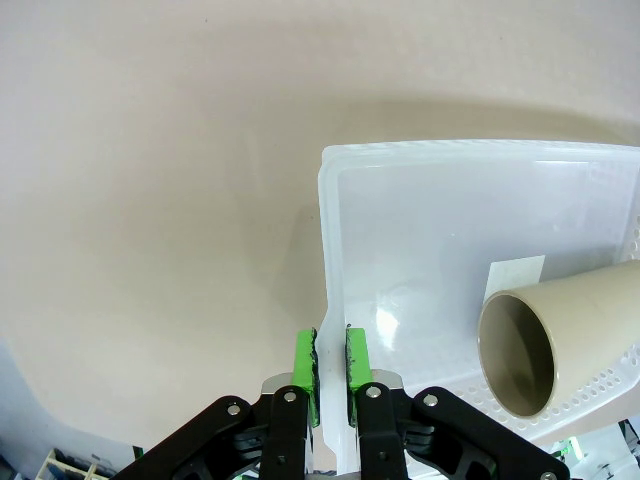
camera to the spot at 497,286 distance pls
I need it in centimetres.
23.0 centimetres
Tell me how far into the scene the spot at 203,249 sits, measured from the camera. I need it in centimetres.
23.7 centimetres
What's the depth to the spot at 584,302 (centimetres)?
16.9 centimetres
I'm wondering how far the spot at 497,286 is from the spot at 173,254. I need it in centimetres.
22.5 centimetres
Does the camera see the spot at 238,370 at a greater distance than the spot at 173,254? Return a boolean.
true
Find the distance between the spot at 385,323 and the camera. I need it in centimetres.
22.4 centimetres
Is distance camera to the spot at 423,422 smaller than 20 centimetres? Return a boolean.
true
